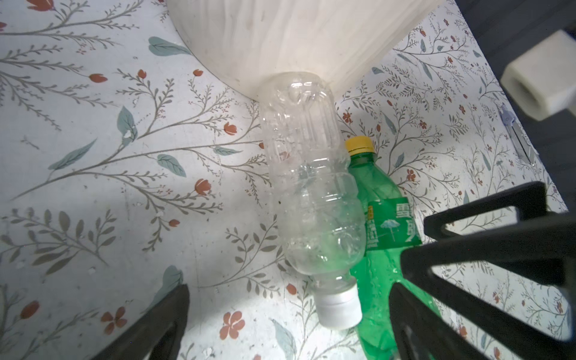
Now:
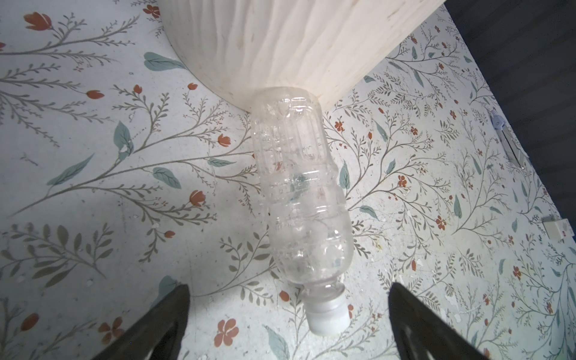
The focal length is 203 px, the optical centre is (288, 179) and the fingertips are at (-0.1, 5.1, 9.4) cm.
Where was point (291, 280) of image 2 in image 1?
[301, 271]
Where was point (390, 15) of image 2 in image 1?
out of view
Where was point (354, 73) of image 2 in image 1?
[366, 59]
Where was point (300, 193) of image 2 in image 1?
[311, 182]
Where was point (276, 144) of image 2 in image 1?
[286, 131]
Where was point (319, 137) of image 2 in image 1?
[332, 125]
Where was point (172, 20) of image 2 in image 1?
[178, 2]
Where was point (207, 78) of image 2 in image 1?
[213, 64]
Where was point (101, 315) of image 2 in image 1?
[104, 304]
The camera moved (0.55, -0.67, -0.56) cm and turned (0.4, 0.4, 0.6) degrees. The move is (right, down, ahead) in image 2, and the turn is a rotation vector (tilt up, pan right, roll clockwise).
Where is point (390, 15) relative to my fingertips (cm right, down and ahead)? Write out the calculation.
Same point in image 1: out of view, so can't triangulate
Depth by eye ≈ 11.2 cm
Right of the camera ≈ 5.6 cm
Down from the camera ≈ -8.5 cm
From the fingertips = (right, down, depth) - fingertips = (5.6, -8.5, 11.2) - (-0.1, 5.1, 9.4) = (5.7, -13.6, 1.8) cm
Between the fingers? no
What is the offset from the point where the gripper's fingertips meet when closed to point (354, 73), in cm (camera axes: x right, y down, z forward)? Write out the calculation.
Same point in image 1: (366, 59)
Lens distortion: small
With the camera's turn undone = (366, 59) rotated by (-0.4, -0.4, -0.6) degrees = (363, 60)
Shift in y = 60 - 73 = -13 px
Pixels from centre = 60 - 179 = -119 px
Depth = (focal length × move down - pixels from centre × move ahead) / shift = (203 × (-0.67) - (-119) × (-0.56)) / (-13) = (-136.01 - 66.64) / (-13) = -202.65 / (-13) = 15.6 cm
Right of the camera ≈ 5.1 cm
Down from the camera ≈ -7.6 cm
From the fingertips = (right, down, depth) - fingertips = (5.1, -7.6, 15.6) - (-0.1, 5.1, 9.4) = (5.2, -12.7, 6.2) cm
Between the fingers? no
